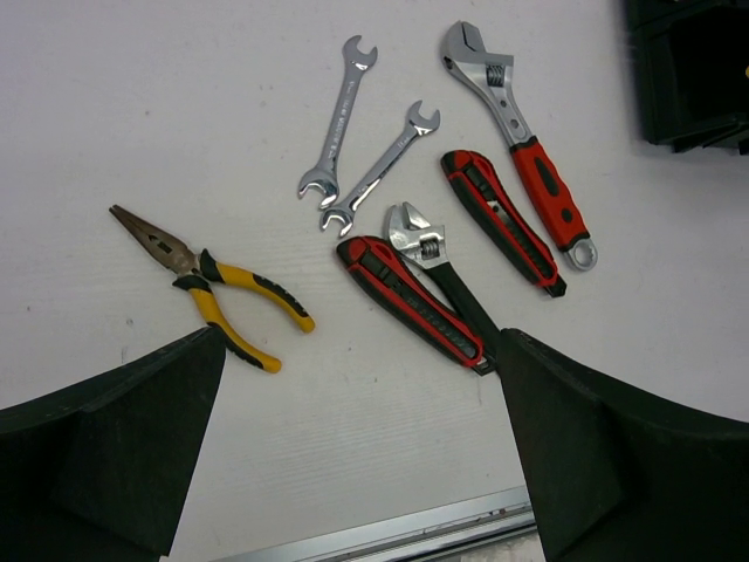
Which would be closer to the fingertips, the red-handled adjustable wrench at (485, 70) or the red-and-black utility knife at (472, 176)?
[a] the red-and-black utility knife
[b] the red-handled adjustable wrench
[a]
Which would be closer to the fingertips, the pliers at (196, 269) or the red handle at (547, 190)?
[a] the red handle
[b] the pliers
[b]
